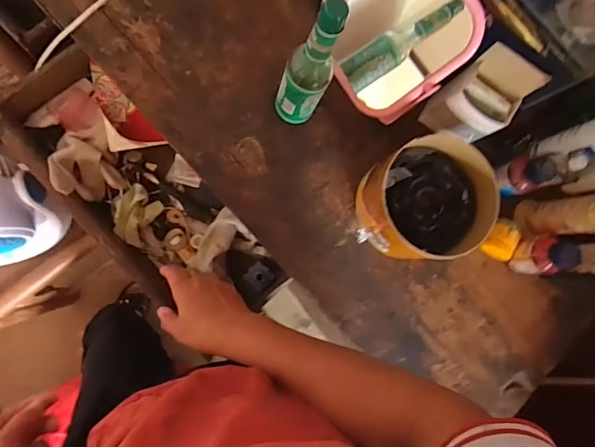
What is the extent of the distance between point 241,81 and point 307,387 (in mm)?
381

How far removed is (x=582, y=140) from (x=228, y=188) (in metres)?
0.434

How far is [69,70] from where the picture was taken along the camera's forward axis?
2.050 feet

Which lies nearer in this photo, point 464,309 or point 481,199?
point 481,199

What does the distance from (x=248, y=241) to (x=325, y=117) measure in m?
0.208

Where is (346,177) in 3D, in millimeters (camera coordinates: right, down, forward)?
(65, -61, 577)

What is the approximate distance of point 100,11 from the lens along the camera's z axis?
54.7cm

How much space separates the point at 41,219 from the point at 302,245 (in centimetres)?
51.2

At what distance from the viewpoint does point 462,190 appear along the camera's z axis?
0.532 m

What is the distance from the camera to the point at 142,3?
557 mm

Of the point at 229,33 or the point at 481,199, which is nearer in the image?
the point at 481,199

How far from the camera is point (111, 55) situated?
549mm

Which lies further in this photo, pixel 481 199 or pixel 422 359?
pixel 422 359

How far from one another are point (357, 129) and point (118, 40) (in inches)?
12.69

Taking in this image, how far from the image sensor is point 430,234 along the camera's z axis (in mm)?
536

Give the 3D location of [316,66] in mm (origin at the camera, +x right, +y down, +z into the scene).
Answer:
(19, -155, 431)

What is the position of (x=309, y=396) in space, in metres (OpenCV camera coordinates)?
(0.011, 0.157, 0.407)

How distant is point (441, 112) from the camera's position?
0.541 meters

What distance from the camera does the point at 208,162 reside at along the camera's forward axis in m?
0.558

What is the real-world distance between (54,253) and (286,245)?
1.831ft

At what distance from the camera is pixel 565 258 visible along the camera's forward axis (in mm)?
504
